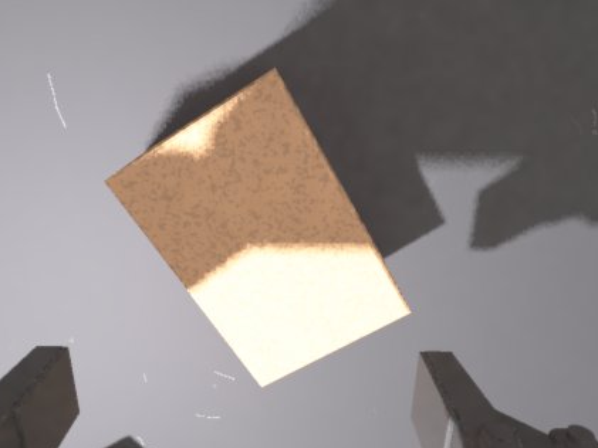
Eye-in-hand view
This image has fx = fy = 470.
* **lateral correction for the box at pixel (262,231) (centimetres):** right: 0.4
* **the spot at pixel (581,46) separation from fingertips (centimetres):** 15.0
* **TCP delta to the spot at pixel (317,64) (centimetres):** right: 2.1, then up: 7.9, then forward: 6.1
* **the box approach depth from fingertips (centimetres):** 2.1
